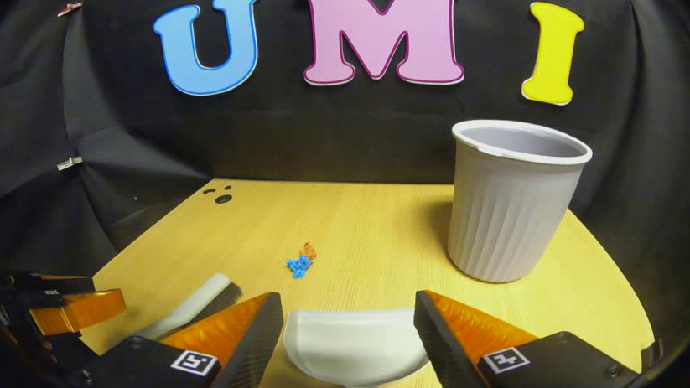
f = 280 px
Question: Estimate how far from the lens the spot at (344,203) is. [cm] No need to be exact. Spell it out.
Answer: sixty-five centimetres

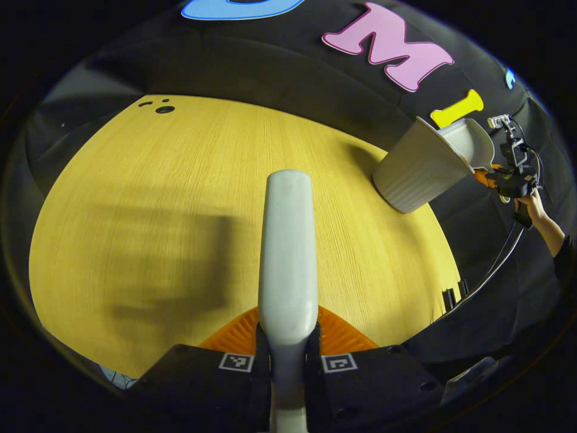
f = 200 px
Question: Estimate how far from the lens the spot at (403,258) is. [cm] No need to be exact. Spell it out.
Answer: thirty-four centimetres

